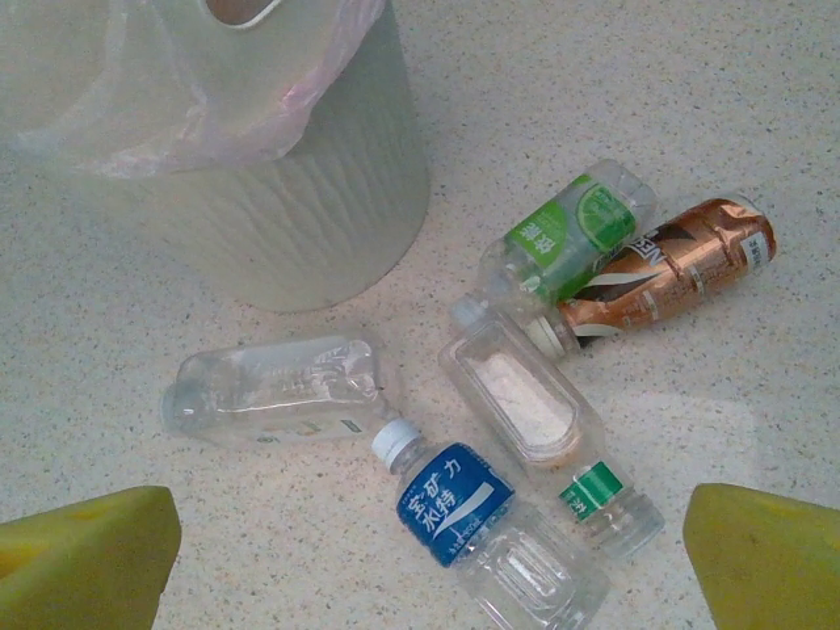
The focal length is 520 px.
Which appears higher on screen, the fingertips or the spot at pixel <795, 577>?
the fingertips
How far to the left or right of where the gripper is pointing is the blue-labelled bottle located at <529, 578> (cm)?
right by 5.5cm
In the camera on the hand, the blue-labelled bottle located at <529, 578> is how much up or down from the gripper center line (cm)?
down by 17.0cm
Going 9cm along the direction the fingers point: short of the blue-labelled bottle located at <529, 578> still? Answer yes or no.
yes
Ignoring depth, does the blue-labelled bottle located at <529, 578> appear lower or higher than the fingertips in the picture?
lower
